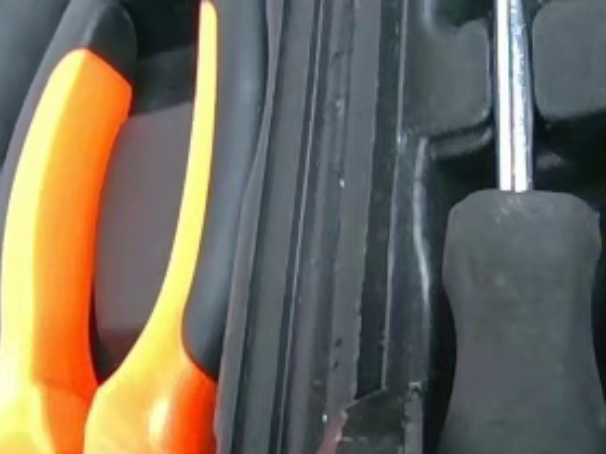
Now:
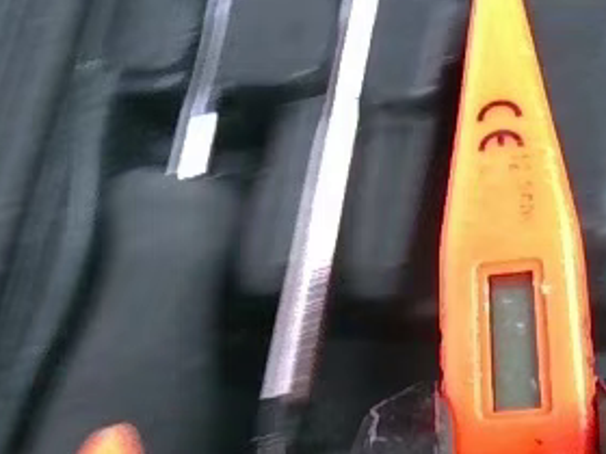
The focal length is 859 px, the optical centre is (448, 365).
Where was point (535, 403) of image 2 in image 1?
out of view
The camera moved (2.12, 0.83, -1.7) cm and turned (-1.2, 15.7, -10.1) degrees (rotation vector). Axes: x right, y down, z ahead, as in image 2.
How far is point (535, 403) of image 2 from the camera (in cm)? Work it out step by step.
In image 1: out of view, so can't triangulate
Depth ≈ 8.7 cm
